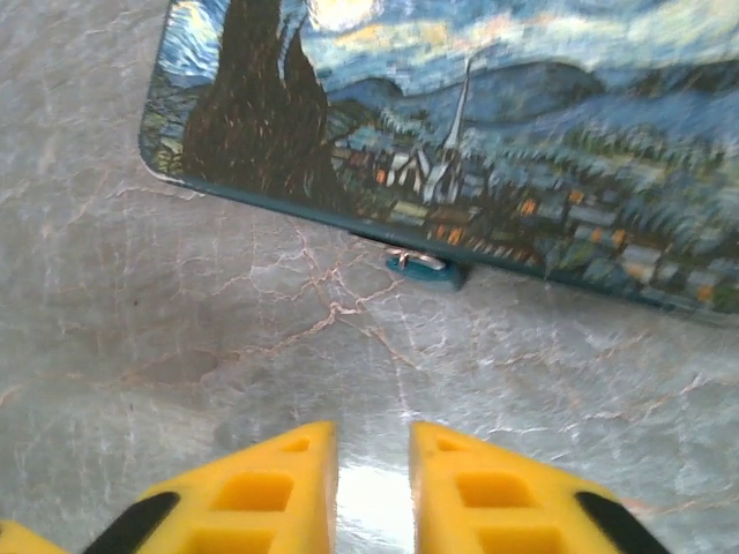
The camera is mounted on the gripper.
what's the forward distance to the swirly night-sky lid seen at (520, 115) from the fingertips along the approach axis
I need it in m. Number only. 0.038
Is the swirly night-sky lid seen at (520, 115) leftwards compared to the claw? No
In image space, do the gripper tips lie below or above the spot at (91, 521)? Above
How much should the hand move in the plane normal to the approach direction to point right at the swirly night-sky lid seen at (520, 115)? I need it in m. 0.032 to the right / 0.060 up
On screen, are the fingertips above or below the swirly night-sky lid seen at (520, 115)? Below
